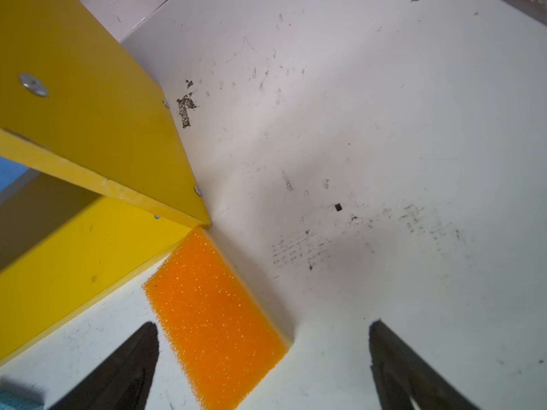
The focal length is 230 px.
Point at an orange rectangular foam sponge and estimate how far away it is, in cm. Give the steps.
Pixel: (229, 345)
Edge pixels: (162, 264), (255, 386)
Size in the image = sqrt((255 - 162)^2 + (386 - 264)^2) = 153 px
Real size: about 11.1 cm
Distance from the camera = focal length * real size / size in the image = 230 * 11.1 / 153 = 16.7 cm
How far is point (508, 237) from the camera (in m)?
0.14
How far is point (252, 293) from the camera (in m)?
0.17
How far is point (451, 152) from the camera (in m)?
0.17
